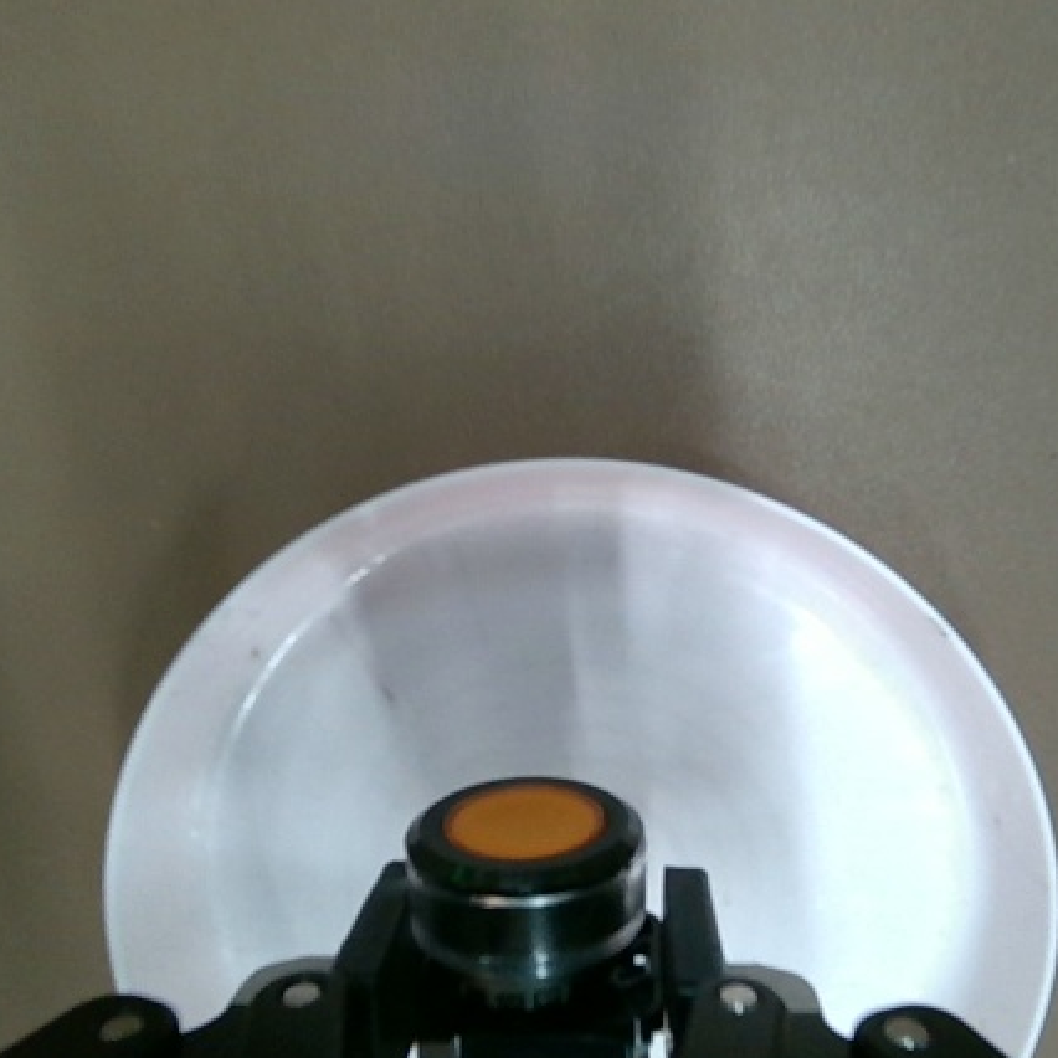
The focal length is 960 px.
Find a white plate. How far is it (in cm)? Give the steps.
Pixel: (654, 634)
Edges: (138, 731), (1033, 771)
Span in pixels = sqrt((1033 - 138)^2 + (771 - 731)^2) = 896 px
True span ≈ 16.9 cm
Distance from the camera = focal length * true span / span in pixels = 960 * 16.9 / 896 = 18.1 cm
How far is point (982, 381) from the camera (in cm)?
18.2
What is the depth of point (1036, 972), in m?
0.184
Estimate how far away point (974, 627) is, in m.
0.191
